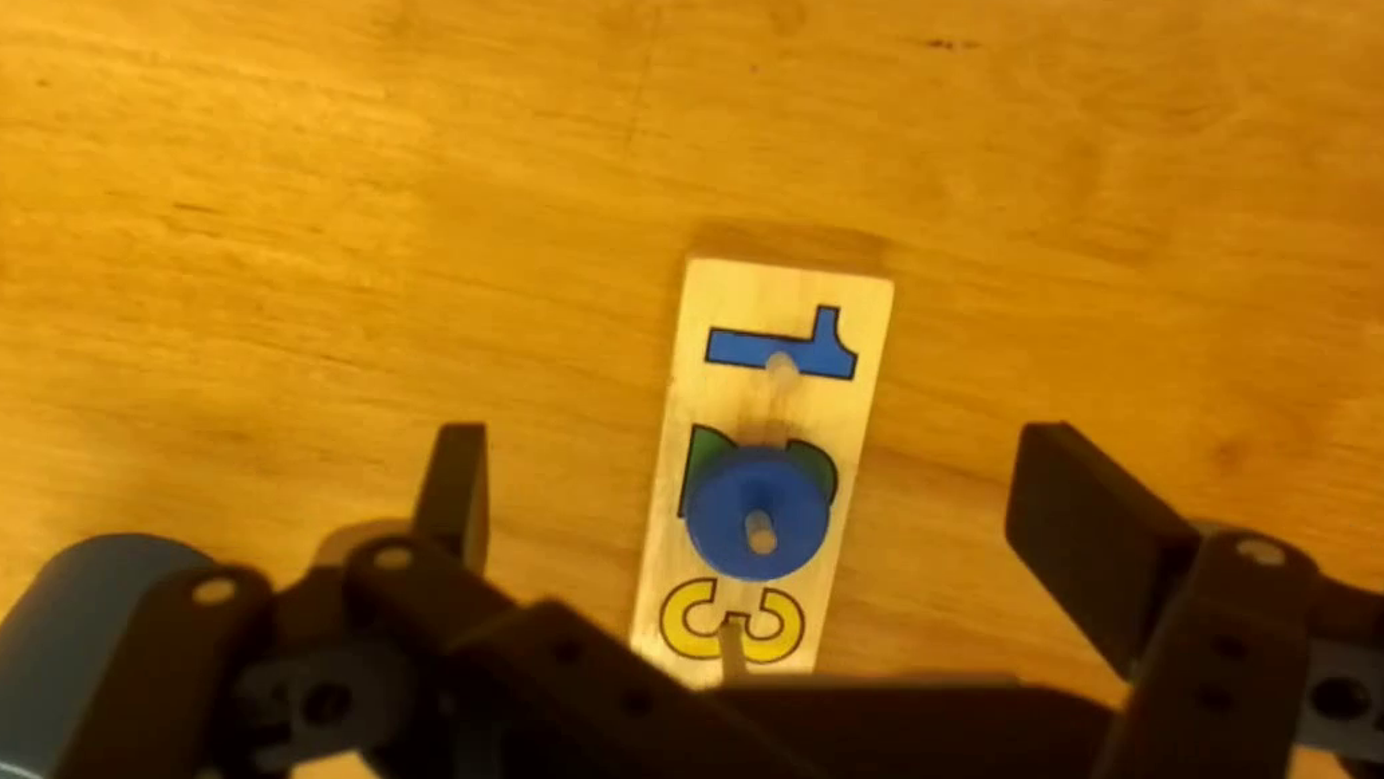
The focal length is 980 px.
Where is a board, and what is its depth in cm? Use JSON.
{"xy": [706, 397], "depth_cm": 26.5}
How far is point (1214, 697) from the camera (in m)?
0.085
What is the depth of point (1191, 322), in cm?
25.9
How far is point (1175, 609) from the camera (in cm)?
9.8
